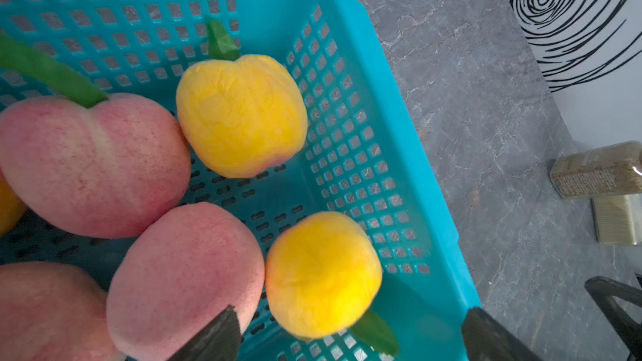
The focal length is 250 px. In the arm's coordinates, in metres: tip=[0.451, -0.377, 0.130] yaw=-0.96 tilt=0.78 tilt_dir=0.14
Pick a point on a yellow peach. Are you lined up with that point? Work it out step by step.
Yellow peach: pixel (323, 275)
Where the gripper would land if lowered straight down: (318, 295)
Gap right in the image ≈ 0.003 m
Gap up in the image ≈ 0.009 m
Image right, in the arm's axes = (cos(yaw), sin(yaw)) = (cos(-0.96), sin(-0.96)) = (0.574, -0.819)
Image up, in the arm's axes = (-sin(yaw), cos(yaw)) = (0.819, 0.574)
Move = gap right * image right + gap up * image up = 0.003 * (0.574, -0.819) + 0.009 * (0.819, 0.574) = (0.009, 0.003) m
New position = tip + move = (0.451, -0.377) + (0.009, 0.003) = (0.460, -0.374) m
Length of the move = sqrt(0.009^2 + 0.003^2) = 0.009 m
Lined up (within 0.02 m)? 0.009 < 0.02, so yes
